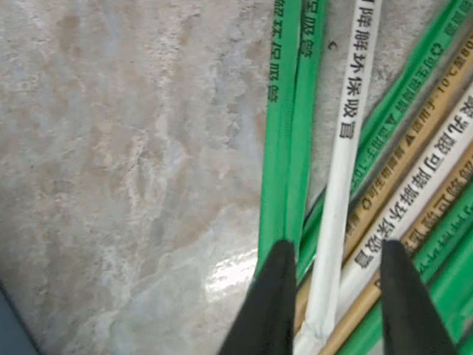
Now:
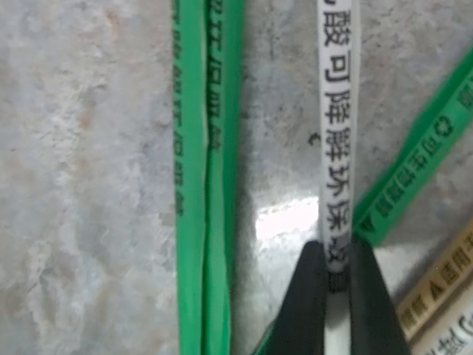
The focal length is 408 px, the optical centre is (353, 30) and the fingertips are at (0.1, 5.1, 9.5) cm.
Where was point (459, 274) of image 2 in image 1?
[423, 125]
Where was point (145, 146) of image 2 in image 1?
[221, 55]
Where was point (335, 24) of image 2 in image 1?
out of view
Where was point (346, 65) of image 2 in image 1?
out of view
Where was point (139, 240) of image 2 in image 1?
[212, 125]
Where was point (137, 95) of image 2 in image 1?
[219, 20]
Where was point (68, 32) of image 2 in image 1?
out of view
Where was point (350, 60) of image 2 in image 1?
out of view
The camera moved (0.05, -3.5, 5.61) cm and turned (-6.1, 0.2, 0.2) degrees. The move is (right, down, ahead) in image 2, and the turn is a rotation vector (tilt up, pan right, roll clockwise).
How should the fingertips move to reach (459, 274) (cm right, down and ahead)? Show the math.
Match in image 1: (423, 125)
Lens distortion: small
Without the rotation = (423, 125) rotated by (6.1, -0.2, -0.2) degrees = (420, 80)
Disparity in y = 80 - 274 = -194 px
Pixels from centre = 80 - 30 = 50 px
Depth = (focal length · move down - pixels from centre · move ahead) / disparity = (408 · (-3.5) - 50 · 5.61) / (-194) = (-1428 - 280.5) / (-194) = -1708.5 / (-194) = 8.8 cm
Right of the camera ≈ 2.3 cm
Down from the camera ≈ 4.9 cm
From the fingertips = (right, down, depth) - fingertips = (2.3, 4.9, 8.8) - (0.1, 5.1, 9.5) = (2.2, -0.2, -0.7) cm
Between the fingers? maybe
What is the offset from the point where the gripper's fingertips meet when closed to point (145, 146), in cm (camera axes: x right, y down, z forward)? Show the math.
Match in image 1: (221, 55)
Lens distortion: small
Without the rotation = (221, 55) rotated by (6.1, -0.2, -0.2) degrees = (220, 12)
Disparity in y = 12 - 146 = -134 px
Pixels from centre = 12 - 30 = -18 px
Depth = (focal length · move down - pixels from centre · move ahead) / disparity = (408 · (-3.5) - (-18) · 5.61) / (-134) = (-1428 - (-100.98)) / (-134) = -1327.02 / (-134) = 9.9 cm
Right of the camera ≈ -5.1 cm
Down from the camera ≈ 2.6 cm
From the fingertips = (right, down, depth) - fingertips = (-5.1, 2.6, 9.9) - (0.1, 5.1, 9.5) = (-5.2, -2.5, 0.4) cm
Between the fingers? no
